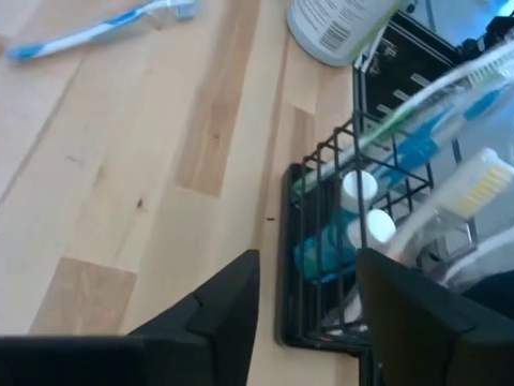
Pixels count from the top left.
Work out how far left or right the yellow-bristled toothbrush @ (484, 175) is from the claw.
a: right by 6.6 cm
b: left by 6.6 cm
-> a
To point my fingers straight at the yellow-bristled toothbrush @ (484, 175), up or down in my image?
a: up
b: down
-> a
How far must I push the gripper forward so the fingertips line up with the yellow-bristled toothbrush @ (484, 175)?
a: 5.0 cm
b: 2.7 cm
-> b
